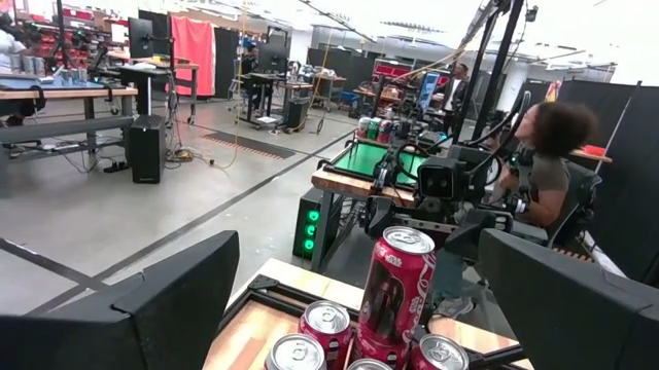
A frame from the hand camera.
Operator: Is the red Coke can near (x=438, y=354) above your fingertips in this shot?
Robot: No.
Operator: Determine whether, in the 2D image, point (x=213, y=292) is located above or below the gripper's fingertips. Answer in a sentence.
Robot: Point (x=213, y=292) appears below the gripper's fingertips in the 2D image.
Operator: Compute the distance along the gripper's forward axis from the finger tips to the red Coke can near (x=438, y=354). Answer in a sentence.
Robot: To be level with the red Coke can near (x=438, y=354), the gripper must still advance 185 millimetres.
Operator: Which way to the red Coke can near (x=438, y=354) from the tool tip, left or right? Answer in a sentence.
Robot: With the gripper as reference, the red Coke can near (x=438, y=354) sits to the right.
